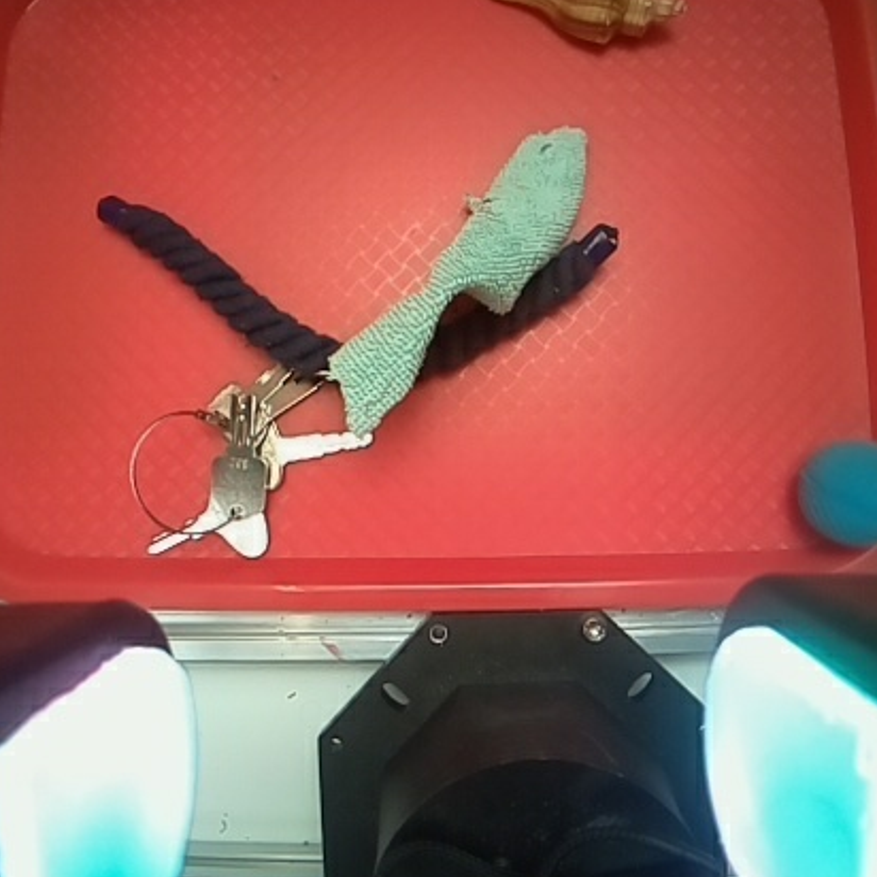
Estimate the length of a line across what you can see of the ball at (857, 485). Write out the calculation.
Physical span ≈ 4.1 cm
Edge pixels: (857, 441), (857, 548)
Apparent span = 548 - 441 = 107 px
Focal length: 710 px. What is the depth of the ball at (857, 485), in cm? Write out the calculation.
Depth = focal length · physical span / apparent span = 710 · 4.1 / 107 = 27.2 cm
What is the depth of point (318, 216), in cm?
29.9
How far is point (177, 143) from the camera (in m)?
0.303
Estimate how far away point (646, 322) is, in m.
0.293
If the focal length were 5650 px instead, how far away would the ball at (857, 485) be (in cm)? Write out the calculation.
Depth = focal length · physical span / apparent span = 5650 · 4.1 / 107 = 216.5 cm
